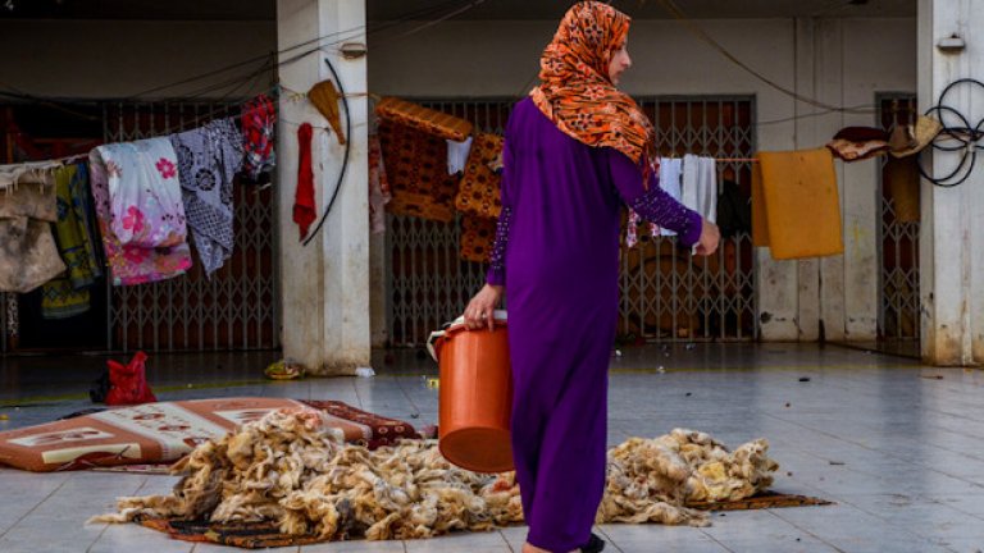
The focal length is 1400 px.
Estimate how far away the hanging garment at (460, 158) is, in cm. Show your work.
Opposite edges: (453, 140), (453, 174)
True size ≈ 29.2 cm
Apparent size = 174 - 140 = 34 px
Distance = focal length * true size / apparent size = 1400 * 29.2 / 34 = 1202.4 cm
